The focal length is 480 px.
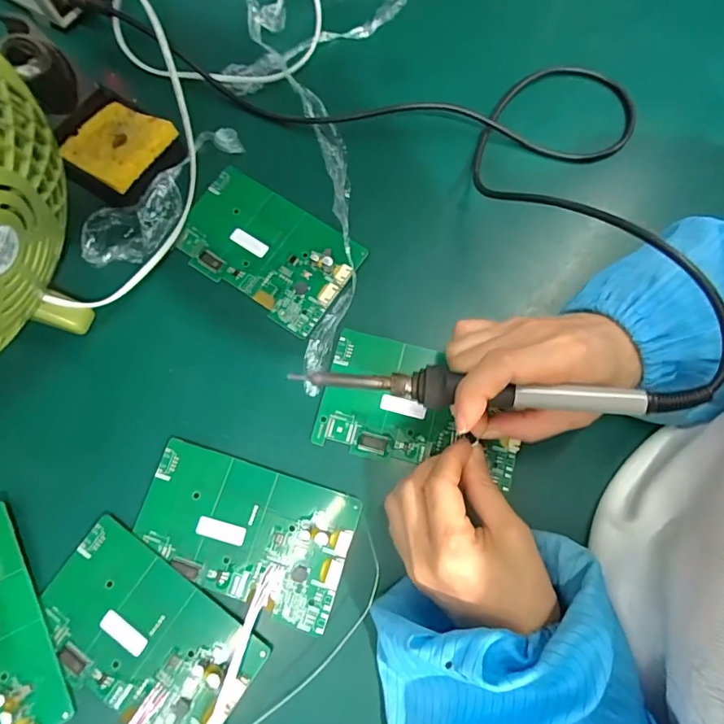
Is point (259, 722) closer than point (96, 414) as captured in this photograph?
Yes

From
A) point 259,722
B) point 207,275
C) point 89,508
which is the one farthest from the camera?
point 207,275

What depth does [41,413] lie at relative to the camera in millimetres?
328

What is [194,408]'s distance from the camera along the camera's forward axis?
32.5 cm

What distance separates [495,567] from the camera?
23.8 centimetres

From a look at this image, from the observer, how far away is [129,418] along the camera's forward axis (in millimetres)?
325

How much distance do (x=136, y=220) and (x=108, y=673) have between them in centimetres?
29.9

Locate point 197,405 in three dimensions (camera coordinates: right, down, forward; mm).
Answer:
(-111, 29, 326)

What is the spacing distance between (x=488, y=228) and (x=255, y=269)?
0.576 ft

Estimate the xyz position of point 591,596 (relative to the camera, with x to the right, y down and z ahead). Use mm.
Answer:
(106, 109, 223)

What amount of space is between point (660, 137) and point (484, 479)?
316 millimetres

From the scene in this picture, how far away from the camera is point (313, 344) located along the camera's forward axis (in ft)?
1.10

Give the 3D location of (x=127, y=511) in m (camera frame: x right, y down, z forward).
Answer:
(-0.148, 0.094, 0.305)

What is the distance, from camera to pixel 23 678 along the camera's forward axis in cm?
27.8

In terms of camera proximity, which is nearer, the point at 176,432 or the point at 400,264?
the point at 176,432

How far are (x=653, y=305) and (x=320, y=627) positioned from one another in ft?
0.87

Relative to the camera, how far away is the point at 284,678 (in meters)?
0.28

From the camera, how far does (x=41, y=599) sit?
0.950 feet

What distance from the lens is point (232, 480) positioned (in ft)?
1.02

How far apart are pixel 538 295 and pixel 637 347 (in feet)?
0.30

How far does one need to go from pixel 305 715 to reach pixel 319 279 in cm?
27.0

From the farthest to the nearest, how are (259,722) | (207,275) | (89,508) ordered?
(207,275) → (89,508) → (259,722)
